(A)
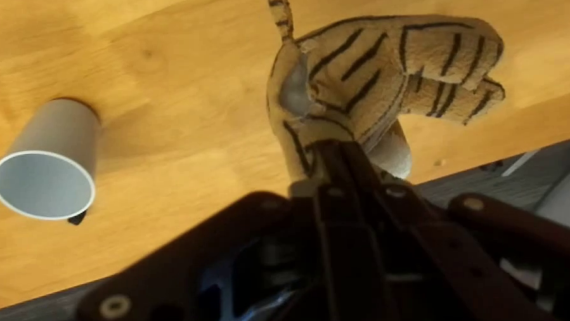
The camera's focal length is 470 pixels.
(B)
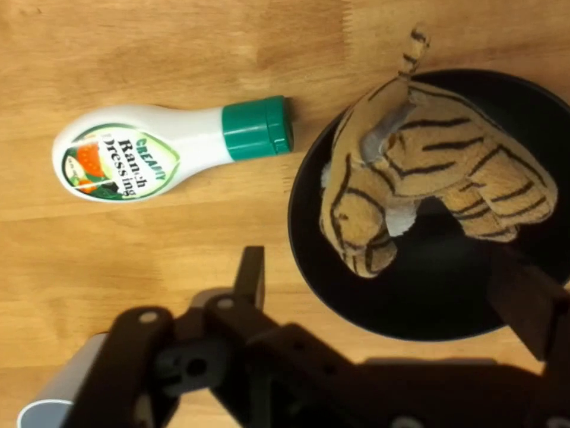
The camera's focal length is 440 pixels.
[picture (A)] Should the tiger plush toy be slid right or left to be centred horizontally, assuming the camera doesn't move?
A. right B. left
B.

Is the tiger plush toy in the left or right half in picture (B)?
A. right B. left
A.

